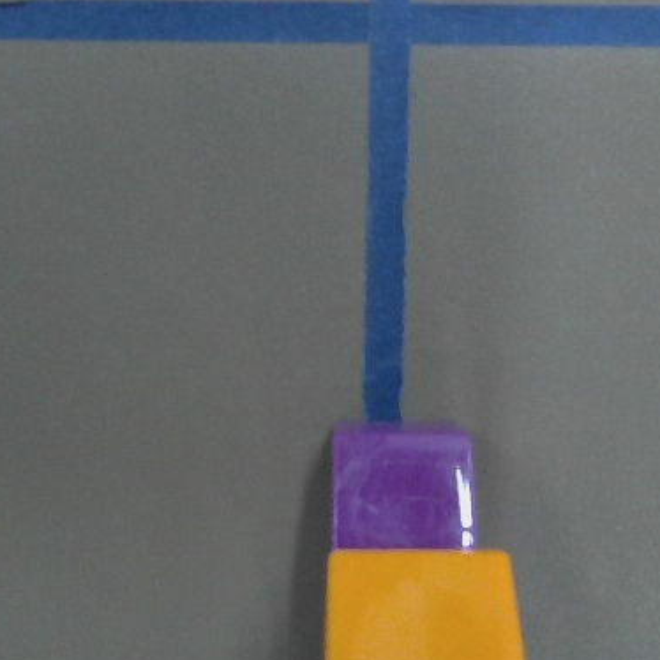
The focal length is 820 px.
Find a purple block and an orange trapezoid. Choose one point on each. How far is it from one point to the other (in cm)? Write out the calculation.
Purple block: at (399, 487), depth ≈ 17.8 cm
Orange trapezoid: at (420, 652), depth ≈ 13.6 cm
Offset in the image plane ≈ 1.9 cm
Depth offset = 17.8 − 13.6 = 4.2 cm
Distance = √(offset in the image plane² + depth offset²) = √(1.9² + 4.2²) = 4.6 cm
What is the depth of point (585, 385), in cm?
20.3
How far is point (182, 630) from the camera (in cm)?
20.5
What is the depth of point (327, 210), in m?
0.202
